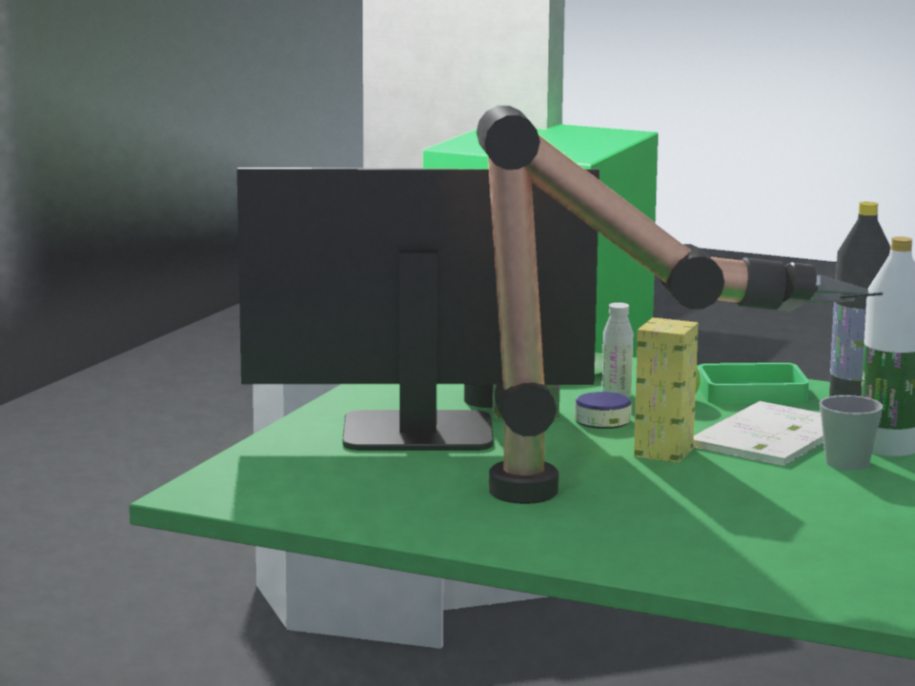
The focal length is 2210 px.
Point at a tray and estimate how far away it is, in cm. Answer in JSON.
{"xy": [753, 383], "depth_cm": 352.6}
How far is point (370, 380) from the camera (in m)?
3.248
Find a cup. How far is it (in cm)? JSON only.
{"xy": [849, 431], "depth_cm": 310.0}
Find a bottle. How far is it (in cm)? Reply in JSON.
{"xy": [892, 351], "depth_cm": 314.7}
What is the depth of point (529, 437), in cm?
297.2
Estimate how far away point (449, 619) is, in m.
4.754
